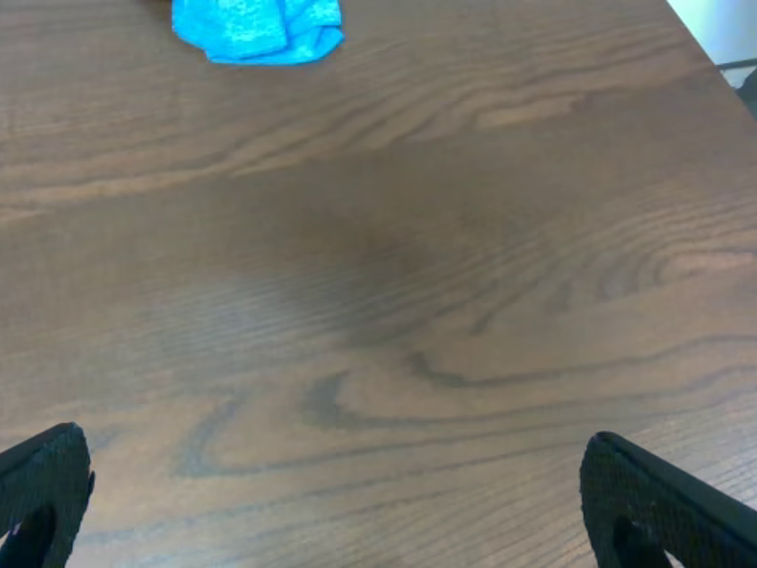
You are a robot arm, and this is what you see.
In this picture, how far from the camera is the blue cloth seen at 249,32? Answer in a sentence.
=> Measured from the camera, the blue cloth seen at 249,32 is 17.6 inches away.
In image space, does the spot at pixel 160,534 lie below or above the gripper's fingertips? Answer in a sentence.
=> The spot at pixel 160,534 appears below the gripper's fingertips in the image.
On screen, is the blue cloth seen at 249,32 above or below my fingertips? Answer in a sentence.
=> The blue cloth seen at 249,32 appears above the fingertips in the photo.
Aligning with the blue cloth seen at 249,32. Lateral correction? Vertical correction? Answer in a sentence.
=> Aiming the tool tip at the blue cloth seen at 249,32 without moving forward requires 2.9 inches to the left and 3.3 inches up.
